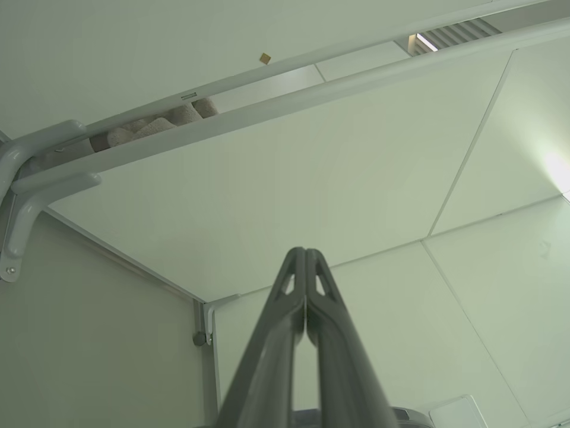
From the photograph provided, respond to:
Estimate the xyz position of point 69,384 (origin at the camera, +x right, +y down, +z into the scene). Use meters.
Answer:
(-0.457, 0.360, 0.615)

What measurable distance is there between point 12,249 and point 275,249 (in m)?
0.657

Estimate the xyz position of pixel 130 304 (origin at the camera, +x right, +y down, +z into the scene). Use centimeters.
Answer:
(-46.9, 27.7, 90.9)

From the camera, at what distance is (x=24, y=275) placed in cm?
62.1

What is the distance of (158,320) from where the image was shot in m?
1.018

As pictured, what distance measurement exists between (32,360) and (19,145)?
433mm

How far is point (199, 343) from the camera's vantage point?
1.183 metres

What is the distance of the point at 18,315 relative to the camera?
57.3cm

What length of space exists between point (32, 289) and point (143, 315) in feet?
1.221

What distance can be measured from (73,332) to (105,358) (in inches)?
4.34

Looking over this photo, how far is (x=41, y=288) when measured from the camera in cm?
64.6

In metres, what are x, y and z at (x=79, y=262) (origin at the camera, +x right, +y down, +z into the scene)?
(-0.530, 0.126, 0.780)

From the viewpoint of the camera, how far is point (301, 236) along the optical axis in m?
0.969

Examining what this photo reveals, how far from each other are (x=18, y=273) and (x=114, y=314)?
282 millimetres

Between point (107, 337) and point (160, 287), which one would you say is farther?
point (160, 287)

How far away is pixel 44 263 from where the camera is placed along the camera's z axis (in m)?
0.677

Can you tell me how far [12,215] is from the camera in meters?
0.630

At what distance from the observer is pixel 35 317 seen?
1.990 ft

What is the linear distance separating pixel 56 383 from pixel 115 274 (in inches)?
13.71
